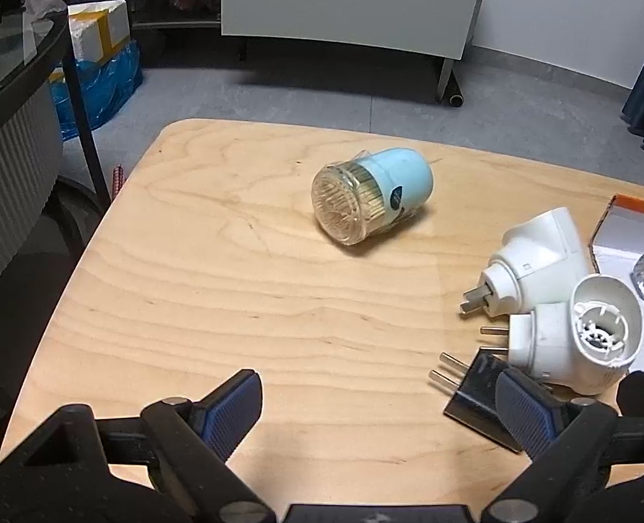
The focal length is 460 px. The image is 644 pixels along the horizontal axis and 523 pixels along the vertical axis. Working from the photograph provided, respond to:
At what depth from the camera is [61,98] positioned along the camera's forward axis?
3.043 feet

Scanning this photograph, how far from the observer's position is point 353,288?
0.866 feet

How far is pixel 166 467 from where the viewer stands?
0.078 metres

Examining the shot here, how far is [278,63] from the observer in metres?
1.314

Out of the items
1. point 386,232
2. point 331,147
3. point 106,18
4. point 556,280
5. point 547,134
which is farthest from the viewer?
point 547,134

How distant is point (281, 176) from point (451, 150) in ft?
0.486

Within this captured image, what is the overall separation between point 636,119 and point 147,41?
1663mm

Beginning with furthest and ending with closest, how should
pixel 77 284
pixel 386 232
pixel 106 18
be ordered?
pixel 106 18 → pixel 386 232 → pixel 77 284

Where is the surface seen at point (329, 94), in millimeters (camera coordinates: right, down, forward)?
(12, -459, 1211)

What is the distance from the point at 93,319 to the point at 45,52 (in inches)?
12.83

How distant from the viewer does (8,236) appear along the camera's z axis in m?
0.438

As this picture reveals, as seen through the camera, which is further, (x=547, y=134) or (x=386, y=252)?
(x=547, y=134)

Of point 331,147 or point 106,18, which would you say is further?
point 106,18

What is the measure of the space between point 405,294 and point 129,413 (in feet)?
0.542

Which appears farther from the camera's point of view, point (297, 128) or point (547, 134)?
point (547, 134)

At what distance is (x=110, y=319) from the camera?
239 mm

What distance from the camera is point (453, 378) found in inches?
8.93

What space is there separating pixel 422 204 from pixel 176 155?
193 millimetres

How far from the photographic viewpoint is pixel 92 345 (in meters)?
0.227

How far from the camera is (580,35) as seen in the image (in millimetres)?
1312

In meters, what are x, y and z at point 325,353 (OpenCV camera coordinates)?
(0.001, 0.047, 0.234)

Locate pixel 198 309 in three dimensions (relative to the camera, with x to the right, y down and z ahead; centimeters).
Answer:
(-6.8, 2.6, 24.8)

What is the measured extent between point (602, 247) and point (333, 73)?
115.0 cm
